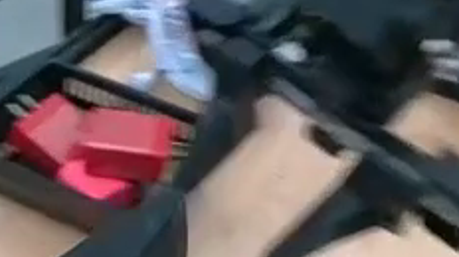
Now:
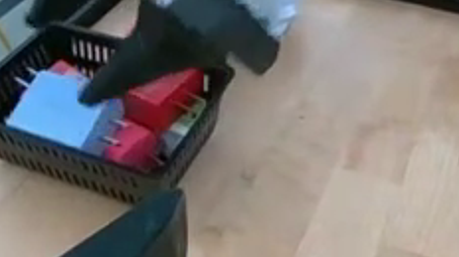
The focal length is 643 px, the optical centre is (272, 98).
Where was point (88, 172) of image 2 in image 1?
[72, 208]
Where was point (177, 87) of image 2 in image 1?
[173, 138]
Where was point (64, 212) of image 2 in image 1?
[46, 246]
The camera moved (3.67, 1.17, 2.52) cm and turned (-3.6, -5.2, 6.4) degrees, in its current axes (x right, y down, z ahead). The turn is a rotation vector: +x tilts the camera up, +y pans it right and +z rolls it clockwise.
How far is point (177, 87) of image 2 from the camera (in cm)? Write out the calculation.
In image 1: (173, 138)
Lens distortion: small
Corrected for the turn = (173, 138) rotated by (3.6, 5.2, -6.4) degrees = (235, 105)
Shift in x = 235 - 177 = 58 px
Pixels from centre = 235 - 272 = -37 px
Depth = (focal length · move right - pixels from centre · move ahead) / shift = (643 · 3.67 - (-37) · 2.52) / 58 = (2359.81 - (-93.24)) / 58 = 2453.05 / 58 = 42.3 cm
